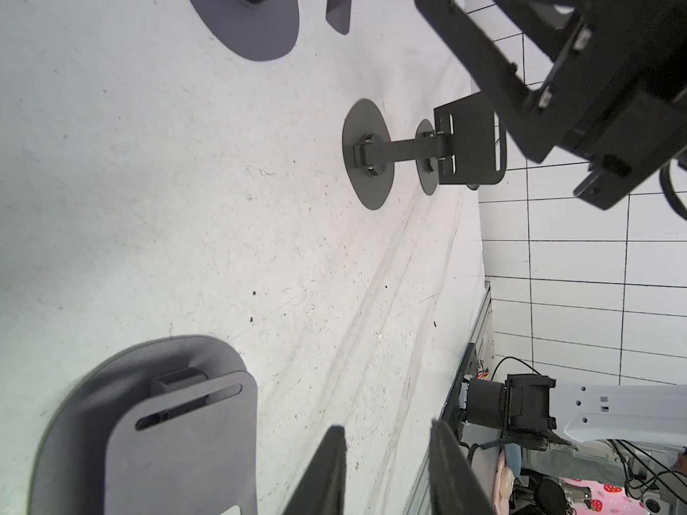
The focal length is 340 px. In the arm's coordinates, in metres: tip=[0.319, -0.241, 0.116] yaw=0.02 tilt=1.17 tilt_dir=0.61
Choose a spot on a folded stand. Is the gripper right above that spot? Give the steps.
Folded stand: pixel (168, 438)
Where the gripper would land: (190, 390)
Error right in the picture ≈ -0.007 m
Error up in the picture ≈ -0.014 m
Picture right, in the arm's axes = (cos(yaw), sin(yaw)) = (cos(0.02), sin(0.02)) = (1.000, 0.020)
Picture up, in the arm's axes = (-sin(yaw), cos(yaw)) = (-0.020, 1.000)
Move = error right * picture right + error up * picture up = -0.007 * (1.000, 0.020) + (-0.014) * (-0.020, 1.000) = (-0.007, -0.014) m
Goal = tip + move = (0.319, -0.241) + (-0.007, -0.014) = (0.312, -0.255) m
Length of the move = sqrt((-0.007)^2 + (-0.014)^2) = 0.016 m
Lined up (within 0.02 m)? 0.016 < 0.02, so yes
